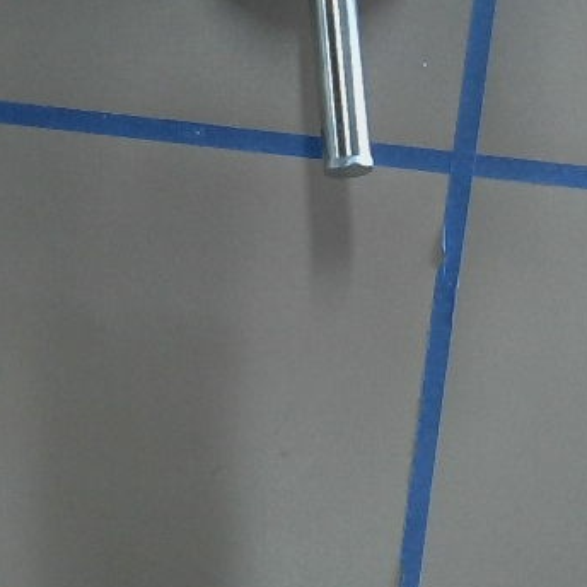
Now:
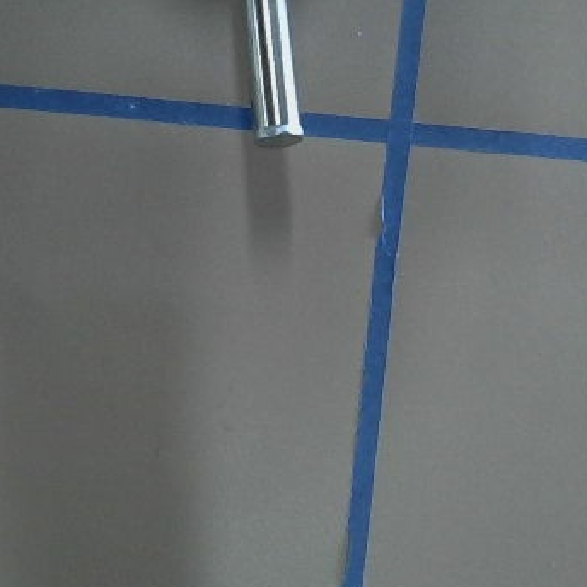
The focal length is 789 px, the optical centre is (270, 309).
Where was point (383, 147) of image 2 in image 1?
[446, 178]
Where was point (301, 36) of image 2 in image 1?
[367, 67]
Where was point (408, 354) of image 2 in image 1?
[466, 384]
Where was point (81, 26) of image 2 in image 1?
[150, 53]
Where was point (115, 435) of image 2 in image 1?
[171, 457]
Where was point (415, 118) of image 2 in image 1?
[478, 149]
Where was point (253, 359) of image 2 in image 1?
[311, 385]
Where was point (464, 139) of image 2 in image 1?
[528, 171]
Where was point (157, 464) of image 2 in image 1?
[213, 487]
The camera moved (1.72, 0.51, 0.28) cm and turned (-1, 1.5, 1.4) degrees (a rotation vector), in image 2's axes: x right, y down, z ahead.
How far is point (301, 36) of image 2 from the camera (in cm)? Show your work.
Match in image 1: (367, 67)
Lens distortion: small
With the camera's turn undone = (367, 67) rotated by (1, -1.5, -1.4) degrees = (340, 50)
Disparity in x = 340 - 301 = 39 px
Pixels from centre = 340 - 270 = 70 px
Depth = (focal length * move right - pixels from centre * move ahead) / disparity = (789 * 1.72 - 70 * 0.28) / 39 = (1357.08 - 19.6) / 39 = 1337.48 / 39 = 34.3 cm
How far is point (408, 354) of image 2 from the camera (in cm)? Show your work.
Match in image 1: (466, 384)
Lens distortion: small
With the camera's turn undone = (466, 384) rotated by (1, -1.5, -1.4) degrees = (446, 365)
Disparity in x = 446 - 408 = 38 px
Pixels from centre = 446 - 270 = 176 px
Depth = (focal length * move right - pixels from centre * move ahead) / disparity = (789 * 1.72 - 176 * 0.28) / 38 = (1357.08 - 49.28) / 38 = 1307.8 / 38 = 34.4 cm
